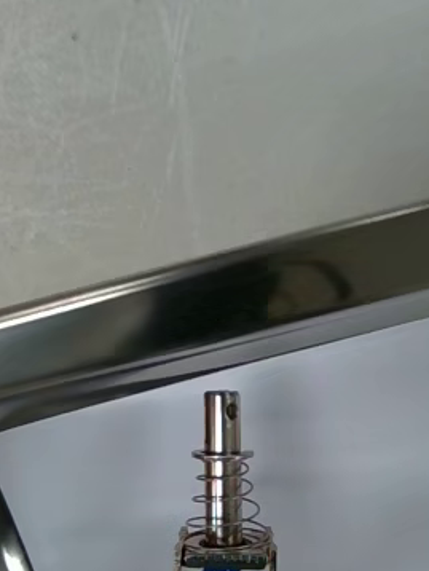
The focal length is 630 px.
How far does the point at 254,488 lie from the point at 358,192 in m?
0.061

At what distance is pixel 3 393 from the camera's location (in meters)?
0.089

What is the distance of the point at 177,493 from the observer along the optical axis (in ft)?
0.397

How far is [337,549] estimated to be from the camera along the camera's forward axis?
0.408ft

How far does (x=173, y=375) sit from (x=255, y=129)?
0.155 feet

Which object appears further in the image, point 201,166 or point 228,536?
point 201,166

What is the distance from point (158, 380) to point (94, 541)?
0.119 feet

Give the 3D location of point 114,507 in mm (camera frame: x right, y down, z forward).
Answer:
(-20, 44, 121)

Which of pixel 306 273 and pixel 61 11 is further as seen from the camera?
pixel 61 11

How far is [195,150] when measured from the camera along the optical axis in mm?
115

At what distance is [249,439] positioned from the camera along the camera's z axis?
0.121 metres

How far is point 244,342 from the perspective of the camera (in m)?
0.090

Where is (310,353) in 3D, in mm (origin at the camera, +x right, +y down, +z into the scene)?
(18, 13, 119)

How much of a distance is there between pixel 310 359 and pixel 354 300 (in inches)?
1.31

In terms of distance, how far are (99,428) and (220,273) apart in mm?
49

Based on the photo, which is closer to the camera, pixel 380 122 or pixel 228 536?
pixel 228 536

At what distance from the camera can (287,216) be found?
0.117m

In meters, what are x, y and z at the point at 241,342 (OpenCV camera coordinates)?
(0.004, 0.008, 0.090)

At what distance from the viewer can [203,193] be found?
116 millimetres

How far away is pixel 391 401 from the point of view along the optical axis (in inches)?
4.76

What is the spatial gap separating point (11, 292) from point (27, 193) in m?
0.018
